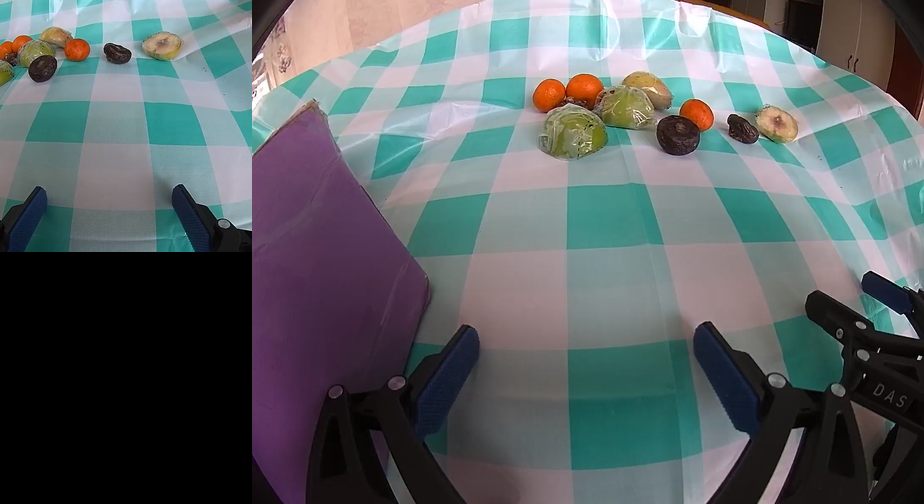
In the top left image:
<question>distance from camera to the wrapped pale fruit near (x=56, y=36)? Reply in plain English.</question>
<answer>Around 243 millimeters.</answer>
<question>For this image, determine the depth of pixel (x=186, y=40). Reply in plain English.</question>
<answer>Estimated at 254 millimeters.</answer>
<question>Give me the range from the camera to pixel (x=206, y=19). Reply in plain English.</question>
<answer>It's about 258 millimeters away.</answer>
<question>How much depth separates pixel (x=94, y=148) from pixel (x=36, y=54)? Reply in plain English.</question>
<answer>Depth difference is 86 millimeters.</answer>
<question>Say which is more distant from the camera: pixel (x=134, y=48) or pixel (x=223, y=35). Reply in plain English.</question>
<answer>pixel (x=134, y=48)</answer>
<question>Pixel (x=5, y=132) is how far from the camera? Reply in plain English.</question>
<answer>148 millimeters, roughly.</answer>
